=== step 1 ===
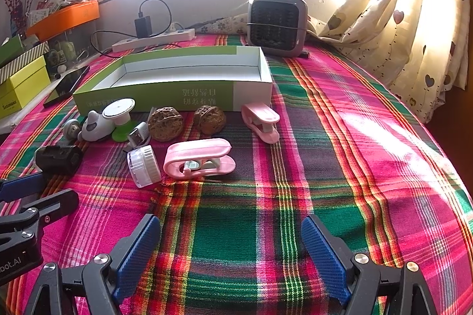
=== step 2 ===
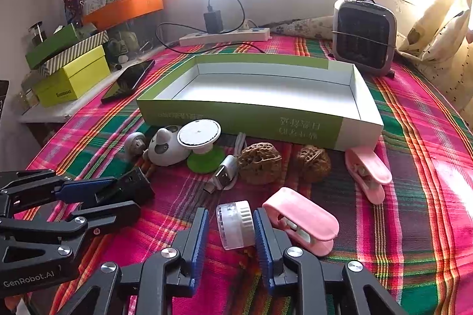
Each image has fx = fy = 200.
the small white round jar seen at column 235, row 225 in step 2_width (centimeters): 1.9
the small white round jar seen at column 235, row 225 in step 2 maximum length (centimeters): 2.7
